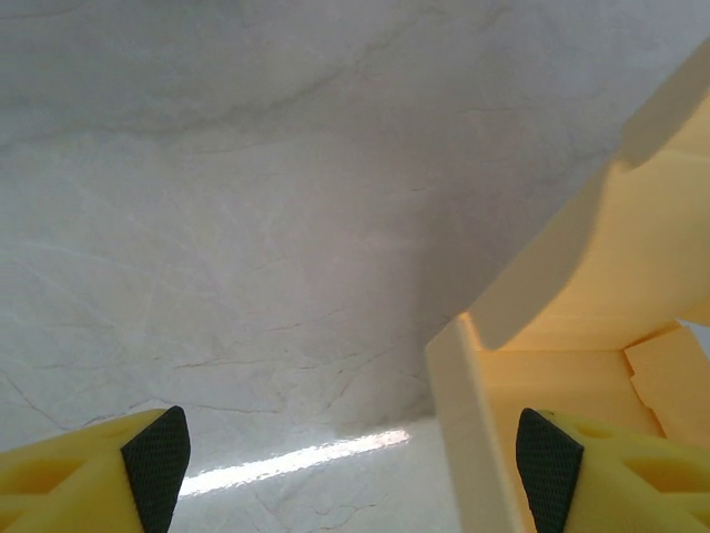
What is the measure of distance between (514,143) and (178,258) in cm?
21.5

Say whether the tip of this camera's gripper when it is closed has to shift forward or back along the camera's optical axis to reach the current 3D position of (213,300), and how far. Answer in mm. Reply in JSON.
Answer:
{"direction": "forward", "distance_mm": 111}

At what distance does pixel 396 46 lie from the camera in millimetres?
240

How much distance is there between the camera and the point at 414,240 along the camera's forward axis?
0.820 ft

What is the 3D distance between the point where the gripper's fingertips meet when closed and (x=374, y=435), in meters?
0.163

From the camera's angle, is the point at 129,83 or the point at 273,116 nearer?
the point at 129,83

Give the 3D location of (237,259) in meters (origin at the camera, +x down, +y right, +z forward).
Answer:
(-0.004, -0.053, 0.208)

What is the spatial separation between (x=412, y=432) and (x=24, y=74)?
253 millimetres

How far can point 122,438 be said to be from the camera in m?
0.074

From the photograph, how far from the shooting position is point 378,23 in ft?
0.770

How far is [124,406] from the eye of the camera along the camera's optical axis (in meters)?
0.190

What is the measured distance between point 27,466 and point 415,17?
26.2cm

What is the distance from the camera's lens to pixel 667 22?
1.124 feet

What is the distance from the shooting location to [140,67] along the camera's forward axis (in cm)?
18.7

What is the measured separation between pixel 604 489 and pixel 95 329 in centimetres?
18.9

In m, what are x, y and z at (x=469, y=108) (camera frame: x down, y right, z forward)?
(-0.097, 0.073, 0.263)

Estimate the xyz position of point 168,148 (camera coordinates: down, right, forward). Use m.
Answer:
(-0.053, -0.080, 0.193)

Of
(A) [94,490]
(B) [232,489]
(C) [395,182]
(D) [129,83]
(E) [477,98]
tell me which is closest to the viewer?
(A) [94,490]

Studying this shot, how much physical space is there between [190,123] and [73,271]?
8.1 centimetres

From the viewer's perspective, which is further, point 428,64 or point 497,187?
point 497,187

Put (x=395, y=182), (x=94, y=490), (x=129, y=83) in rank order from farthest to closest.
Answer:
(x=395, y=182)
(x=129, y=83)
(x=94, y=490)

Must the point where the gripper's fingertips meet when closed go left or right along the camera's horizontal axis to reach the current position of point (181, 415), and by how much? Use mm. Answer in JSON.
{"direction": "left", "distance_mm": 36}

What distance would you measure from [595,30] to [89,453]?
38.0 centimetres

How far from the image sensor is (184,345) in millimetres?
199

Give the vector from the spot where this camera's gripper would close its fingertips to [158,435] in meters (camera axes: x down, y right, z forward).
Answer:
(-0.004, -0.036, -0.013)

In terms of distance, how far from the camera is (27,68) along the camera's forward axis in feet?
0.557

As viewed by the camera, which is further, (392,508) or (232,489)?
(392,508)
